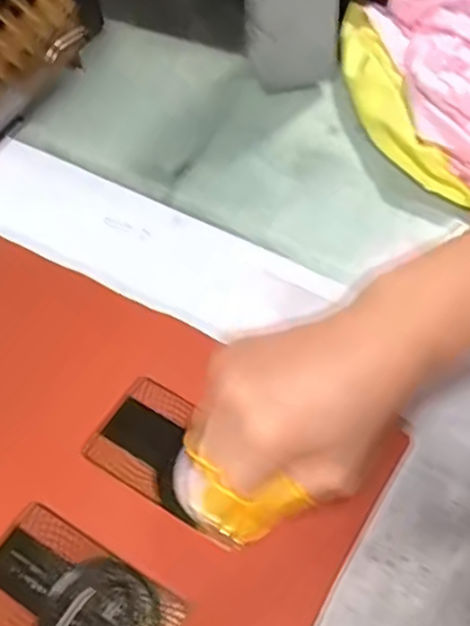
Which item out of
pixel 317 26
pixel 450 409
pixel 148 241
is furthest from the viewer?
pixel 317 26

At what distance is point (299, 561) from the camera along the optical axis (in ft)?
0.96

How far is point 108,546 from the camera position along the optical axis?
0.30 m

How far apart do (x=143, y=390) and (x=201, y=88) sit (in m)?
0.25

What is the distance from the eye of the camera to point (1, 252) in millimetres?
401

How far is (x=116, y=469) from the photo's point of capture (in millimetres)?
319

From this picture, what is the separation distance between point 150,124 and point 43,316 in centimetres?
16.9

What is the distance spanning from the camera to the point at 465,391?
0.34m

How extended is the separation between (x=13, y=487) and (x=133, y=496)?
56 mm

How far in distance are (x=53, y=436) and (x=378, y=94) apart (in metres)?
0.29

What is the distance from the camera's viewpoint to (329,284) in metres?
0.38

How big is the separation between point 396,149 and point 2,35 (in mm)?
253

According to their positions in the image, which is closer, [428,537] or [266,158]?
[428,537]

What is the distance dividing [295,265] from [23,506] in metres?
0.19

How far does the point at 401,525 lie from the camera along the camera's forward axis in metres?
0.31

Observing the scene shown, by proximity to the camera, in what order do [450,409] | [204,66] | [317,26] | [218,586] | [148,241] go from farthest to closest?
[204,66], [317,26], [148,241], [450,409], [218,586]

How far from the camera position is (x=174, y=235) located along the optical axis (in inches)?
15.90

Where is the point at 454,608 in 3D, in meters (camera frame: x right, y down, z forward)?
(0.094, 0.126, 0.288)

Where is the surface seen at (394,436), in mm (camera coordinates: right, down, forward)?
(76, 59, 323)

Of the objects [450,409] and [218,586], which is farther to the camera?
[450,409]

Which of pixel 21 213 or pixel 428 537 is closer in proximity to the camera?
pixel 428 537

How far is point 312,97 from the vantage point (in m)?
0.48

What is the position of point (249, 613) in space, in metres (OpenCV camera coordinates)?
(0.006, 0.125, 0.285)
